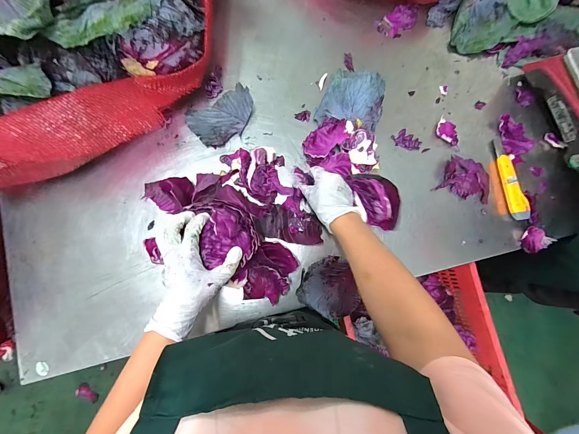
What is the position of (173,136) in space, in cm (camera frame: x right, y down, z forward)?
(-23.8, -16.5, 55.7)

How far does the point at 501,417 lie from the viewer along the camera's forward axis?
221mm

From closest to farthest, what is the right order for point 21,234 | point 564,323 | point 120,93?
point 120,93
point 21,234
point 564,323

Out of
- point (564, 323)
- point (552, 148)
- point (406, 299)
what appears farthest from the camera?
point (564, 323)

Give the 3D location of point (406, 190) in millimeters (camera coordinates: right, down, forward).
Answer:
(242, -55, 564)

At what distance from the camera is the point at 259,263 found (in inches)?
19.13

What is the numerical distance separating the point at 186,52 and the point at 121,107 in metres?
0.142

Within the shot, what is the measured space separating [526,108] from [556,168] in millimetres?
147

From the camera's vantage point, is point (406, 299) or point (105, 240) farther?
point (105, 240)

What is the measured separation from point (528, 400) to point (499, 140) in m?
1.424

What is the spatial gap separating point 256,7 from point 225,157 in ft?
1.150

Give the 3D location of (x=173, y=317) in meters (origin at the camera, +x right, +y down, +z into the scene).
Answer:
(-0.159, 0.137, 0.371)

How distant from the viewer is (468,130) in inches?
23.24

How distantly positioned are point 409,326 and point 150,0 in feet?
1.940

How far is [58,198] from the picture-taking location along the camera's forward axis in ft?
1.735

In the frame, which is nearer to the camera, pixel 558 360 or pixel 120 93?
pixel 120 93

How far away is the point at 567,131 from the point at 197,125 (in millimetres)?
755

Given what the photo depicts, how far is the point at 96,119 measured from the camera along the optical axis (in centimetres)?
42.8

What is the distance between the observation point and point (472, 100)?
60.1cm

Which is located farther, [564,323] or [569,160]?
[564,323]

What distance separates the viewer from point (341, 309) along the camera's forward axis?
506 millimetres

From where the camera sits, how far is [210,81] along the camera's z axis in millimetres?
558

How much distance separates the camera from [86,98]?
421mm
